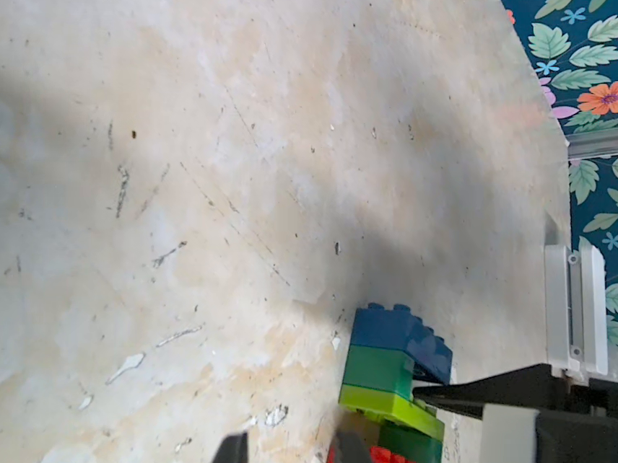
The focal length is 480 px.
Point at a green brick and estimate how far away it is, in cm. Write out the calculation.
Position in the image: (377, 370)
Edge pixels: (346, 361), (412, 377)
Size in pixels = √((412 - 346)² + (377 - 361)²) = 68 px
Physical size ≈ 3.4 cm
Depth = focal length · physical size / size in pixels = 480 · 3.4 / 68 = 24.0 cm
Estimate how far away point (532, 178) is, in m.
0.62
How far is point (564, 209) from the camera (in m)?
0.77
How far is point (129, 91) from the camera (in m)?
0.17
